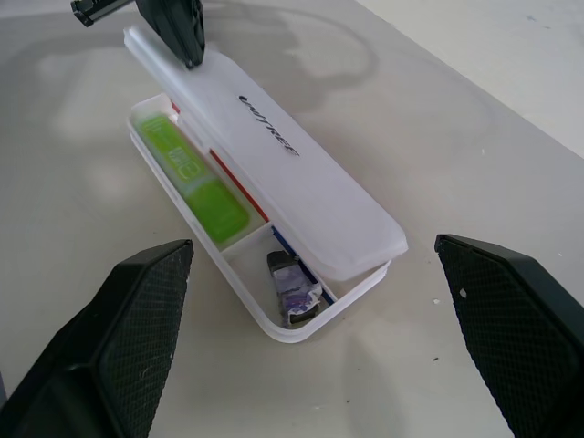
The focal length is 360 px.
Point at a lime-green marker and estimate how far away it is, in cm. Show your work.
Position in the image: (215, 207)
Opposite edges: (175, 188), (204, 164)
Span in the image = sqrt((204 - 175)^2 + (188 - 164)^2) = 38 px
True span ≈ 2.5 cm
Distance from the camera = focal length * true span / span in the image = 360 * 2.5 / 38 = 23.7 cm
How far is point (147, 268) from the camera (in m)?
0.073
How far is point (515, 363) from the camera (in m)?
0.068
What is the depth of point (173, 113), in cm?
27.0
